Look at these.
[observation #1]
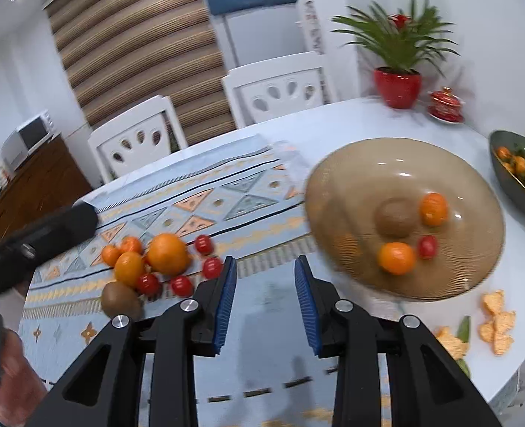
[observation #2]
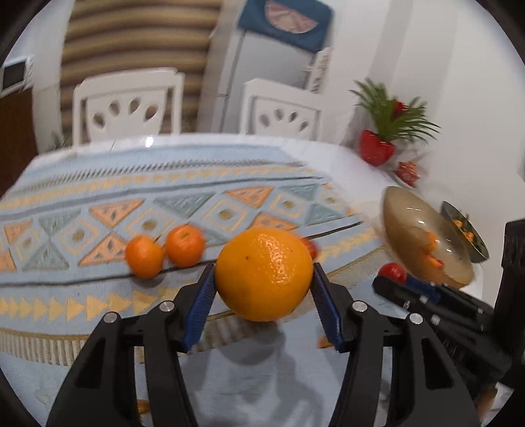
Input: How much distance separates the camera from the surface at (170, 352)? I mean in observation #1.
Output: about 5.6 cm
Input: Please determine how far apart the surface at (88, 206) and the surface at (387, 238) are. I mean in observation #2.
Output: about 46.9 cm
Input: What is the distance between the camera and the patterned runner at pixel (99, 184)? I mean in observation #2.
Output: about 23.5 cm
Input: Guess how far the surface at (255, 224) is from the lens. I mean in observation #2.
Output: about 26.9 cm
